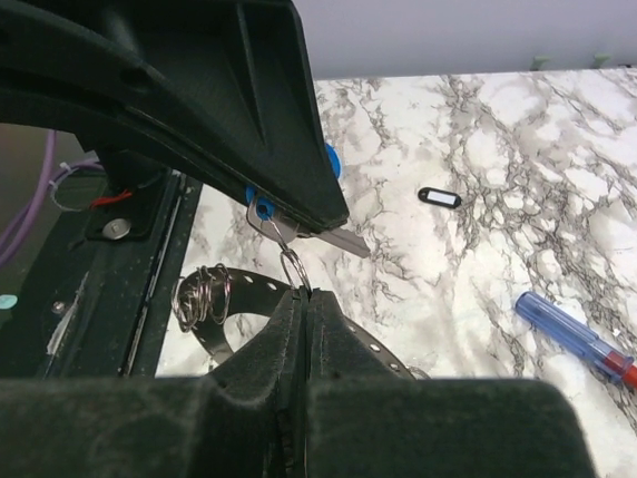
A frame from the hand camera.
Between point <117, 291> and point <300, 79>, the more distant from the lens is point <117, 291>.
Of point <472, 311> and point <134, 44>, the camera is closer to point <134, 44>.
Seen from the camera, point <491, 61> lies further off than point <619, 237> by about 28.7 centimeters.
